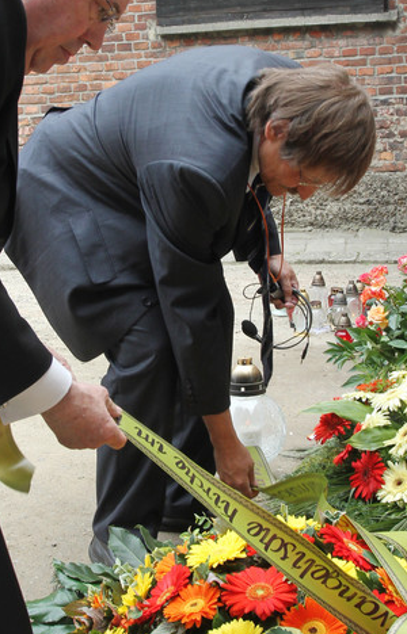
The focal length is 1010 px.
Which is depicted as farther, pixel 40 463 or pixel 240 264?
pixel 240 264

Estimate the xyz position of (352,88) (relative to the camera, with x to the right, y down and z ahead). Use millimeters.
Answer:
(382, -589, 2573)

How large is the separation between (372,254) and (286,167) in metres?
5.33

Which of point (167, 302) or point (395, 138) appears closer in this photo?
point (167, 302)

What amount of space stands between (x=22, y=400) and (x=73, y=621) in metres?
0.75

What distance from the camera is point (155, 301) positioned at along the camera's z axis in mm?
2911

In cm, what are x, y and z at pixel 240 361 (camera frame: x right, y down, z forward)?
(13, 15, 354)

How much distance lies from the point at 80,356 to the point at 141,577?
3.51ft

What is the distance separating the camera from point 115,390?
9.59 ft

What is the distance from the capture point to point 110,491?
9.69ft

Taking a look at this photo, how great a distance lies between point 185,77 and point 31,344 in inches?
54.8

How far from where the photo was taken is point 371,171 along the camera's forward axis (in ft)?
27.2

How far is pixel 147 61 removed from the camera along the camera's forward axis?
28.7 ft

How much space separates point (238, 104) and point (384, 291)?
50.1 inches

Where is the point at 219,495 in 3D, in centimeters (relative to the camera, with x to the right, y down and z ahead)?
(3, 34, 192)

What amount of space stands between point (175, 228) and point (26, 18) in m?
0.96

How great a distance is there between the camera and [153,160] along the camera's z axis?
2.68 m

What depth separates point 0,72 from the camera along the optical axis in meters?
1.60

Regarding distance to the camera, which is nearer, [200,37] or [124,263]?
[124,263]

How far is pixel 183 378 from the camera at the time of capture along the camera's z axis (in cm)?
270

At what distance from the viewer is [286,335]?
5552 millimetres

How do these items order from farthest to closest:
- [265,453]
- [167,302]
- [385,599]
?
1. [265,453]
2. [167,302]
3. [385,599]

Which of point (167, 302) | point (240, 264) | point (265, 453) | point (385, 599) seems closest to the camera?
point (385, 599)
